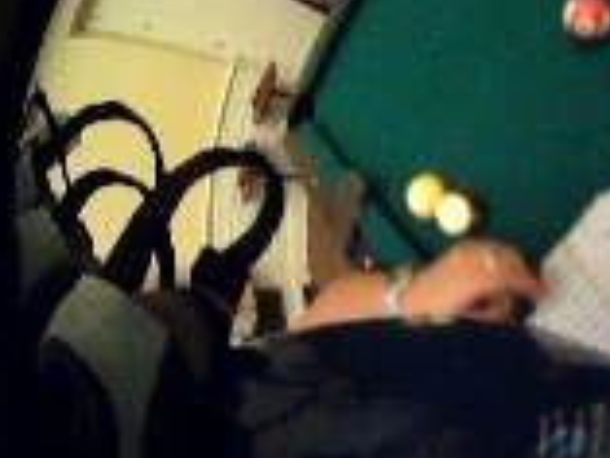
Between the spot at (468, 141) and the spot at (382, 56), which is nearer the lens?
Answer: the spot at (468, 141)
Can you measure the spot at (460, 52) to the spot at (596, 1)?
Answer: 24.5 cm
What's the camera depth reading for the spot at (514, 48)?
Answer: 28.2 cm
